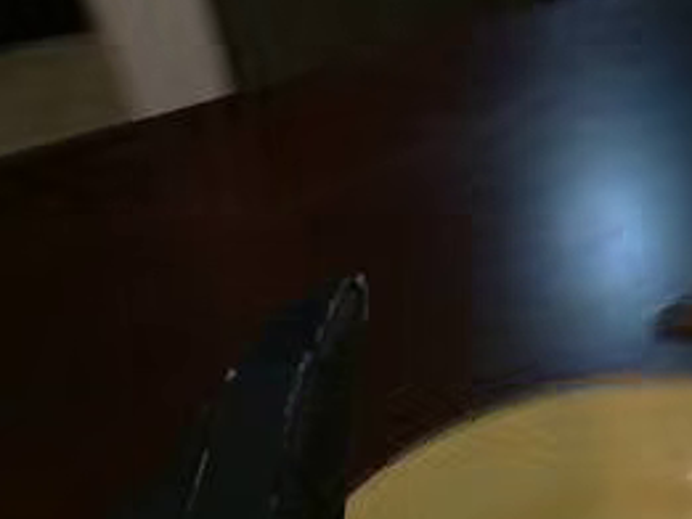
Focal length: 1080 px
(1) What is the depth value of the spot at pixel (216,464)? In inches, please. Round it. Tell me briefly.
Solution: It's 3 inches away.
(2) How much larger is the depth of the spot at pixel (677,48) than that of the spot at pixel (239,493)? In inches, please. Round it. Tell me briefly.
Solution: 17 inches behind.
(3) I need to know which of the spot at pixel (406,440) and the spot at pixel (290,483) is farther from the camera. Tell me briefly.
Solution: The spot at pixel (406,440), it's more distant.
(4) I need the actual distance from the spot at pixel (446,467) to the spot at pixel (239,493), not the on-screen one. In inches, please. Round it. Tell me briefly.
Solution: approx 9 inches
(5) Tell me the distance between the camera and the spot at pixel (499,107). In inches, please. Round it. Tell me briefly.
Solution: It's 19 inches away.
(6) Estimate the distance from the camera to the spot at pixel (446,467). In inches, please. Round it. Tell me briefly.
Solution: That's 12 inches.
